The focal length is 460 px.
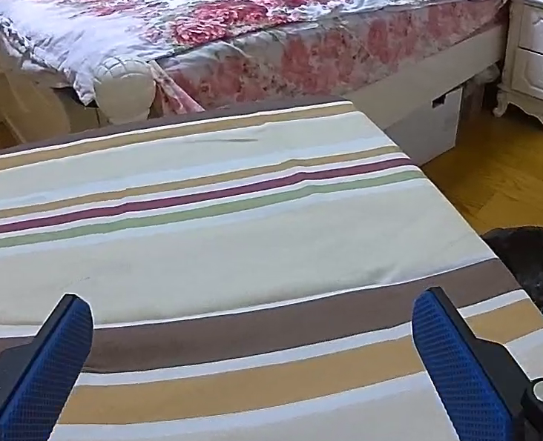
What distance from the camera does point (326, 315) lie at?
0.790 feet

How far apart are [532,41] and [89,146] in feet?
5.654

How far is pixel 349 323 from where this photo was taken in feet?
0.772

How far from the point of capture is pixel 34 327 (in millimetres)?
238

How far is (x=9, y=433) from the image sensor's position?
6.5 cm

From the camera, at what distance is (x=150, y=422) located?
193mm

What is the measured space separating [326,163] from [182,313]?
0.176 meters

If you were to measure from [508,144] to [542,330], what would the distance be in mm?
1606

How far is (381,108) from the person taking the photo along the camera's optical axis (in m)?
1.153

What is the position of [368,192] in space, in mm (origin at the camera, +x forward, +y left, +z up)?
(323, -70, 20)

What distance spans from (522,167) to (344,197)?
1429 mm

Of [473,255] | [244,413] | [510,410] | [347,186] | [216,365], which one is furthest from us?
[347,186]

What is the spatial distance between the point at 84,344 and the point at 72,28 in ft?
2.692

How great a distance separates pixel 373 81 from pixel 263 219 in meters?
0.872

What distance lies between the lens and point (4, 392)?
2.85 inches

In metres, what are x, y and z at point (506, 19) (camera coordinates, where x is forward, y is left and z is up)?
(1.512, -0.949, 0.774)

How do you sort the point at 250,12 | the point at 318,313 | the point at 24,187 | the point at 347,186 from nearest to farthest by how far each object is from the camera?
the point at 318,313, the point at 347,186, the point at 24,187, the point at 250,12

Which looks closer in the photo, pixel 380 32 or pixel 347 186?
pixel 347 186

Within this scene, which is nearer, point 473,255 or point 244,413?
point 244,413

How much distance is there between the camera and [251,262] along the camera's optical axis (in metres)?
0.277

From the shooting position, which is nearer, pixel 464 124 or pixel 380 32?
pixel 380 32

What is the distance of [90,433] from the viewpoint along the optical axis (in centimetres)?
18.6

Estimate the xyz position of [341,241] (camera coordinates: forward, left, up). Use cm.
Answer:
(28.6, -4.4, -1.3)
